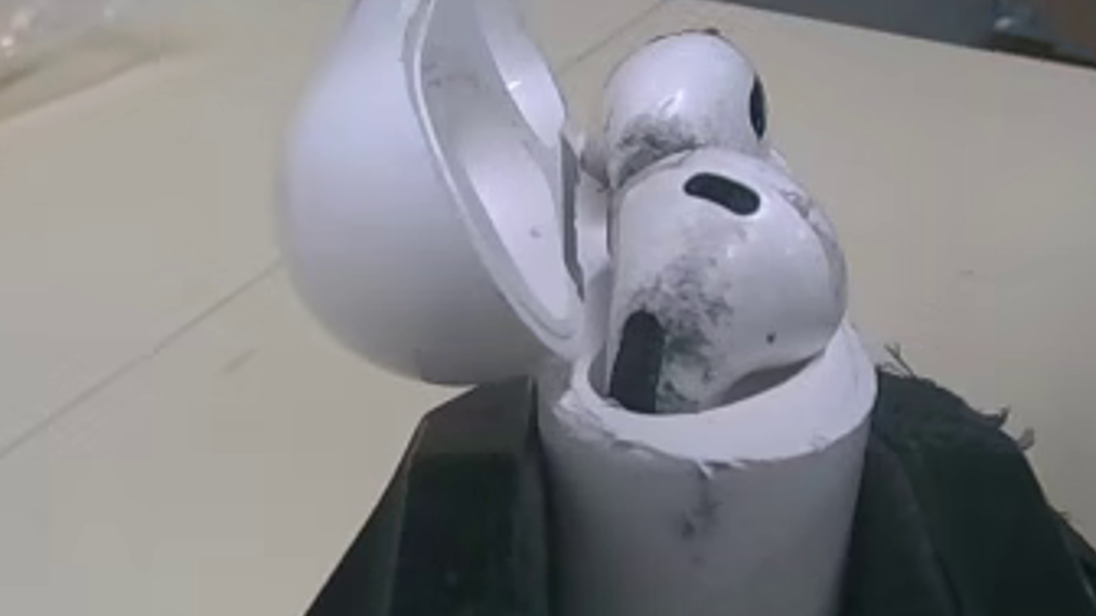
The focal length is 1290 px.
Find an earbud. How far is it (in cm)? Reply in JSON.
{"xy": [725, 255], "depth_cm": 7.3}
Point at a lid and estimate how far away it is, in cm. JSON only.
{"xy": [428, 167], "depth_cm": 7.6}
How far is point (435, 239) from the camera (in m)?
0.076
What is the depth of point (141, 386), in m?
0.332
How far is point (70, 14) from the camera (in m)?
0.492
